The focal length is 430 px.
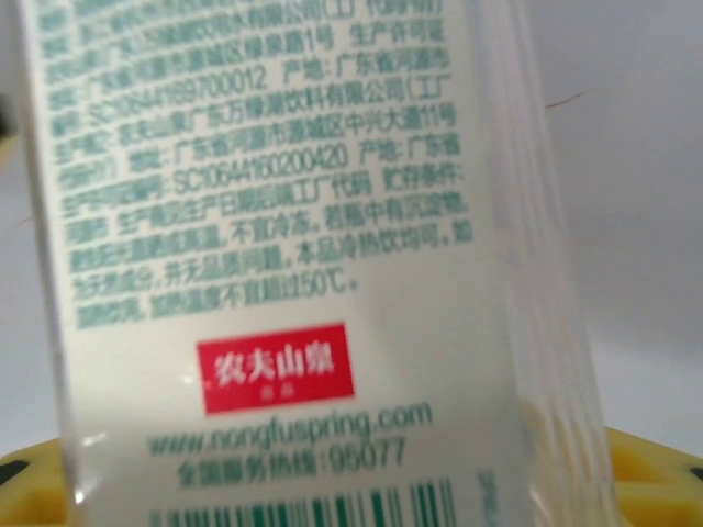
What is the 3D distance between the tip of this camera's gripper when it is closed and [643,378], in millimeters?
107

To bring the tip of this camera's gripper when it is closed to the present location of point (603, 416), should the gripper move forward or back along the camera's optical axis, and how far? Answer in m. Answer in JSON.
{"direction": "forward", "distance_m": 0.050}

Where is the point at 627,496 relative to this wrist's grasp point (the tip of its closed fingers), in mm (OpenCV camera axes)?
(36, -3, -37)

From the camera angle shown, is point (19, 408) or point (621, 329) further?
point (19, 408)

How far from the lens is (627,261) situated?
0.148 m

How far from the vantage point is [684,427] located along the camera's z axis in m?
0.136

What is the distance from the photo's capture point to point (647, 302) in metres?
0.144

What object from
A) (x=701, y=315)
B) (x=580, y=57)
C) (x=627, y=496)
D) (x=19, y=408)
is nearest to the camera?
(x=627, y=496)

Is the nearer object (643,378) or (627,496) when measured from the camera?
(627,496)

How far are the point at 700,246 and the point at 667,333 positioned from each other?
3.1 centimetres

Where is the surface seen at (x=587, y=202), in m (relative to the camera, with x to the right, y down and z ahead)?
(0.086, -0.022, 0.155)

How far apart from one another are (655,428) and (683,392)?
0.015m

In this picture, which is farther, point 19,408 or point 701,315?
point 19,408

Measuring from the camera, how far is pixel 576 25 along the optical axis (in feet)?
0.541

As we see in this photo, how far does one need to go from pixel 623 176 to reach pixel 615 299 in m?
0.044

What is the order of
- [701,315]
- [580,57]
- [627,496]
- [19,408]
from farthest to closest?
[19,408], [580,57], [701,315], [627,496]

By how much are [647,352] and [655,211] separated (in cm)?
4.8

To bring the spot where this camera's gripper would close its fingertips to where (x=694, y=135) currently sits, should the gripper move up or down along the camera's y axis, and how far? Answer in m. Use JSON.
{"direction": "up", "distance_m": 0.077}

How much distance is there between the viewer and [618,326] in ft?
0.479

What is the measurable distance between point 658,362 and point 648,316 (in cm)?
1.5

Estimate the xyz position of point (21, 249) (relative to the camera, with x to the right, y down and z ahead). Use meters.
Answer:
(-0.197, -0.008, 0.256)

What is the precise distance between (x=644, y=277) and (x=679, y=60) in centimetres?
7.8

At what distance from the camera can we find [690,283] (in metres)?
0.141

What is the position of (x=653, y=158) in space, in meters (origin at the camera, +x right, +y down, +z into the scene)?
(0.106, -0.037, 0.150)

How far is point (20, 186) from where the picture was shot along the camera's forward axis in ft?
0.869

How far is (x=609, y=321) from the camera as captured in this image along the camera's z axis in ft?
0.483

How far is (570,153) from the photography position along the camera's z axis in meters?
0.159
